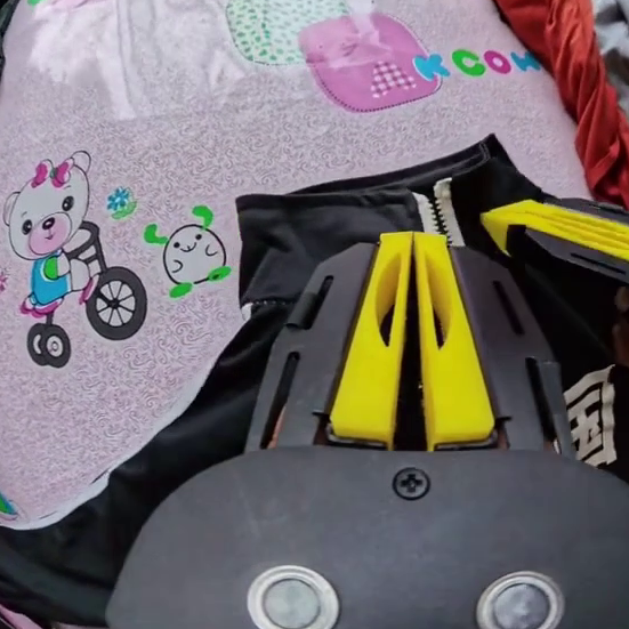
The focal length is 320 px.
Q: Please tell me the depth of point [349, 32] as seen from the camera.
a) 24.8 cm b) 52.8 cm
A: a)
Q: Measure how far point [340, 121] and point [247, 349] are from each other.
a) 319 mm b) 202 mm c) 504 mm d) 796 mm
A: b)
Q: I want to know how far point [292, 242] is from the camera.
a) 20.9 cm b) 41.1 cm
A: a)
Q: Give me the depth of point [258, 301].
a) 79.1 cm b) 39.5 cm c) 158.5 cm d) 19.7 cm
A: d)
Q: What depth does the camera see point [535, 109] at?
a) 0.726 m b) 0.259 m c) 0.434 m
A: b)
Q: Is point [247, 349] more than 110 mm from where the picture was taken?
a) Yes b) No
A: a)
